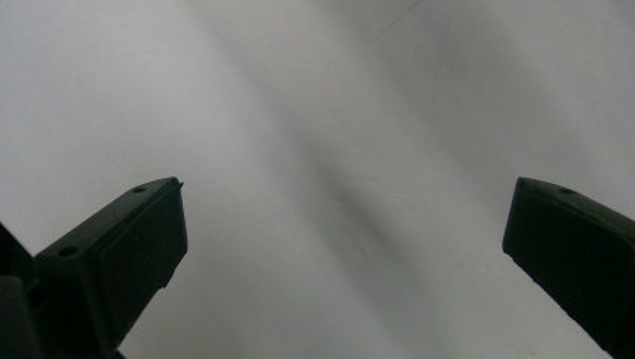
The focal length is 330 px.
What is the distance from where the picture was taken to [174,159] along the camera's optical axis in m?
0.166

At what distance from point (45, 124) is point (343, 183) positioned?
0.511ft

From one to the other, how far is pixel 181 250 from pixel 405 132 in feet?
0.380

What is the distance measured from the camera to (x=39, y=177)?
6.66 inches

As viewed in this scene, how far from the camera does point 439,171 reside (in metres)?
0.162

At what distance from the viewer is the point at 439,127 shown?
0.160 meters

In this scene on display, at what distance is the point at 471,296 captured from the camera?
169 mm

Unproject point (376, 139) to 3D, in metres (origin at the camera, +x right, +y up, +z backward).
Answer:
(0.030, 0.020, -0.162)

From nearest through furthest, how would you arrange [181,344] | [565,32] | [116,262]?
[116,262] < [565,32] < [181,344]

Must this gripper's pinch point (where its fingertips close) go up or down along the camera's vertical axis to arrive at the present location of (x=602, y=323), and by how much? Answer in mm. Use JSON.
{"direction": "down", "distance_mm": 23}

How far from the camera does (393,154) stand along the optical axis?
16.2 cm

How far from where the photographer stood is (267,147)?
16.4 cm

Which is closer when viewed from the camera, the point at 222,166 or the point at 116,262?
the point at 116,262

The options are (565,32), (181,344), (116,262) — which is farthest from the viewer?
(181,344)

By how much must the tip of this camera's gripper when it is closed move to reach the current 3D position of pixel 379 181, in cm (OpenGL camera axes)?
(2.3, 0.5, -5.2)

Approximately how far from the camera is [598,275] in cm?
6.6

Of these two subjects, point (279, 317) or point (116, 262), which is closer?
point (116, 262)

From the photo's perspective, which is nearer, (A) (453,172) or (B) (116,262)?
(B) (116,262)

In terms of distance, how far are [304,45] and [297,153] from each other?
0.172 feet

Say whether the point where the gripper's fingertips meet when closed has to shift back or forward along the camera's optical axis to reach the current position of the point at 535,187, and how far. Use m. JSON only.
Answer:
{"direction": "back", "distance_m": 0.032}

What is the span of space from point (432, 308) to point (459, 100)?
107 mm

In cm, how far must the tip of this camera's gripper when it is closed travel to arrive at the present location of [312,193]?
5.5

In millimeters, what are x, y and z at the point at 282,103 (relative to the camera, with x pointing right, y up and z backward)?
(-17, 37, -161)

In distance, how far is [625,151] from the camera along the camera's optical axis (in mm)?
157

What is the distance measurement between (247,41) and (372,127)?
0.244ft

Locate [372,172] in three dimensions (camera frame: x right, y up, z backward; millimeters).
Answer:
(28, 3, -164)

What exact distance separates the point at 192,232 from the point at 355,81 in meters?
0.114
